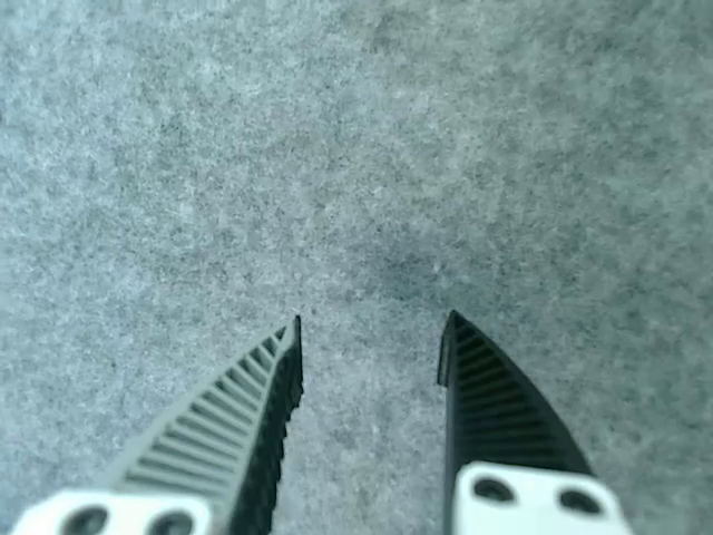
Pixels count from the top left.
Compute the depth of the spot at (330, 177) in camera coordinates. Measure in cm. ~15.5 cm
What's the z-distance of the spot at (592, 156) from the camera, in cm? ~14.7 cm
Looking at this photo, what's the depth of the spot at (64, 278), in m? ~0.170 m
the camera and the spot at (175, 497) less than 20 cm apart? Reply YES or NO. YES
